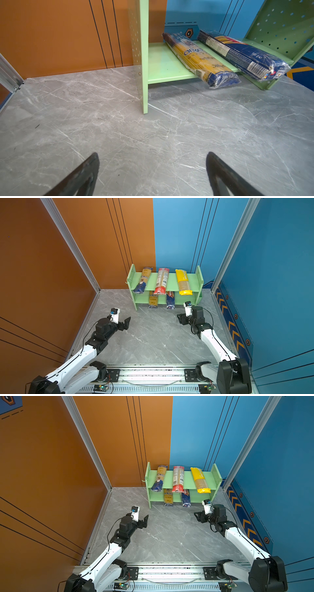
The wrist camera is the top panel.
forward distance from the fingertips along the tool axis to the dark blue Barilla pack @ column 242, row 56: 233 millimeters
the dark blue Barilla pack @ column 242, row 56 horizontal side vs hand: right
